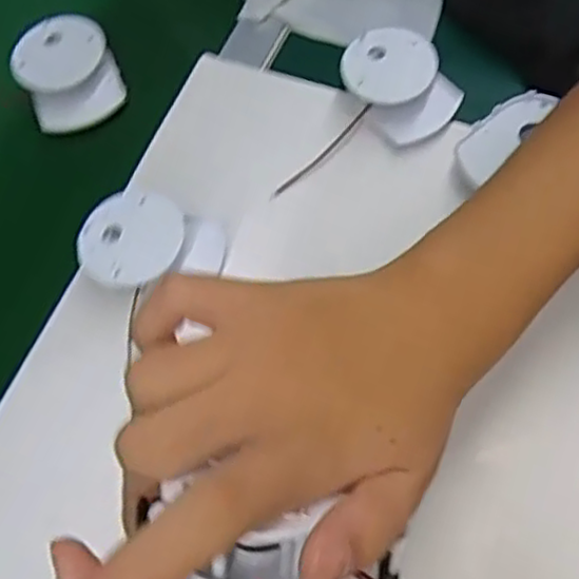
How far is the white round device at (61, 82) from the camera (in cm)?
51.6
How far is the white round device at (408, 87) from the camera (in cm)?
49.7
